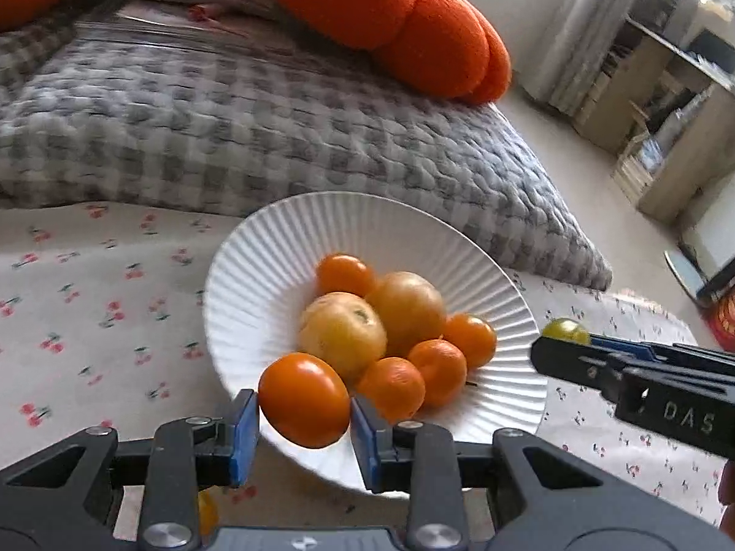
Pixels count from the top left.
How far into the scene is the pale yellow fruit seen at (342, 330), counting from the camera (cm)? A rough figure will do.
24 cm, roughly.
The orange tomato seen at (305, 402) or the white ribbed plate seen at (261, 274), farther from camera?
The white ribbed plate is the more distant one.
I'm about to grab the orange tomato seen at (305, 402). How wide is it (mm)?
Approximately 28 mm.
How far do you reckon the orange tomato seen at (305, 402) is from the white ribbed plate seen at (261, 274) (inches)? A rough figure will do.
Roughly 5 in in a straight line.
